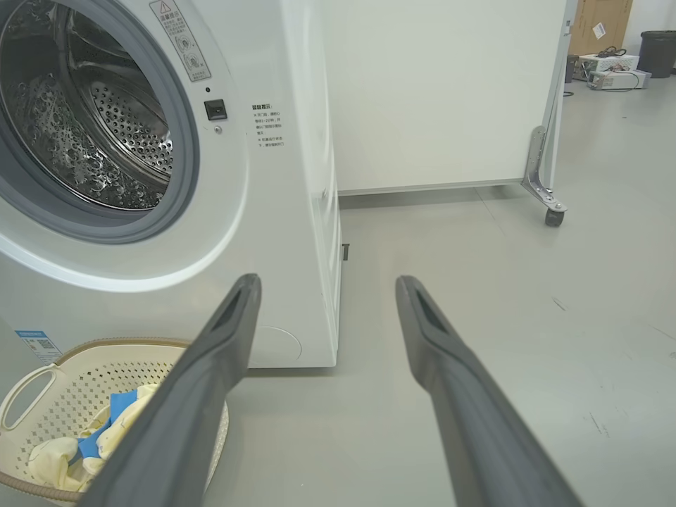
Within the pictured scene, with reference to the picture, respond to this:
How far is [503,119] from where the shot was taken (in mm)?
952

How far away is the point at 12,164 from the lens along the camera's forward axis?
42.4cm

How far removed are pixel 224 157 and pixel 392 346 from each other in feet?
1.47

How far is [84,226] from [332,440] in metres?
0.46

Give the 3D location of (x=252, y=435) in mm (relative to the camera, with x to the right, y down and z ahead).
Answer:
(-131, 277, 526)

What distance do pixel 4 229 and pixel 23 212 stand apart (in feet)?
0.19

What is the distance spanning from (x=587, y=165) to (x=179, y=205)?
53.89 inches

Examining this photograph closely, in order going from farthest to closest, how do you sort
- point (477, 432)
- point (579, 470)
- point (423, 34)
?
1. point (423, 34)
2. point (579, 470)
3. point (477, 432)

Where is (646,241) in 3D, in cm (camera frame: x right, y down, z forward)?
(72.8, -2.8, 86.0)

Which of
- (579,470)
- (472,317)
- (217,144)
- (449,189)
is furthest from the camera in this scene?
(449,189)

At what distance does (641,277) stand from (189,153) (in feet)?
2.95

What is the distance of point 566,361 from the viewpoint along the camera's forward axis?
602 millimetres

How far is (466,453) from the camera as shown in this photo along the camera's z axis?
0.06 m

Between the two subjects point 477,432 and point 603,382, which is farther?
point 603,382

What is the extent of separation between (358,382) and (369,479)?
152mm

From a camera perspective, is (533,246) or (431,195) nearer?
(533,246)

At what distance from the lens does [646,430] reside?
0.50 metres

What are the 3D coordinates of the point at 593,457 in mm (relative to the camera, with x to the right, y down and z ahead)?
(336, 269, 474)

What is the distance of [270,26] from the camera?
12.11 inches

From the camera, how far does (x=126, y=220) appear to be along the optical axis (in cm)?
46.0

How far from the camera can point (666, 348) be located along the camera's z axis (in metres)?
0.61

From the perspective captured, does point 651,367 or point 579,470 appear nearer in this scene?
point 579,470

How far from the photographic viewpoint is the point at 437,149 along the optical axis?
0.99 m
